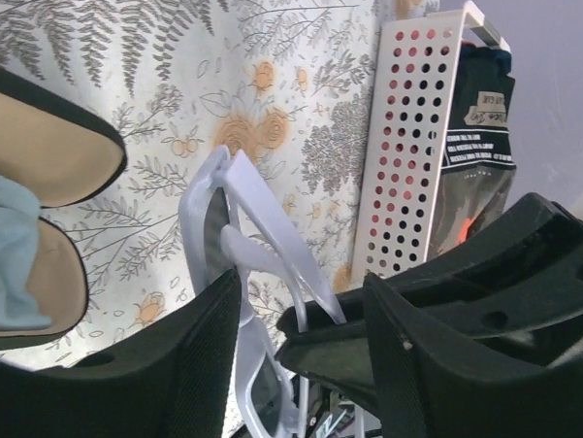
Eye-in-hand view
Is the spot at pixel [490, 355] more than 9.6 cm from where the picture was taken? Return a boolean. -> False
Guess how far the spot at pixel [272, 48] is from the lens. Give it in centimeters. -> Approx. 29.7 cm.
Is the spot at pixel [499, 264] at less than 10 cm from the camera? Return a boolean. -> False
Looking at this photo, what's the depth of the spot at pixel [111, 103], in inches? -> Approx. 8.4 in.
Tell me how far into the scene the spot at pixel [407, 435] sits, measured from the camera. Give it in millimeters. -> Approx. 82 mm.
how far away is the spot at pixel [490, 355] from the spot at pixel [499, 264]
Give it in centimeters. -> Approx. 10.1 cm.
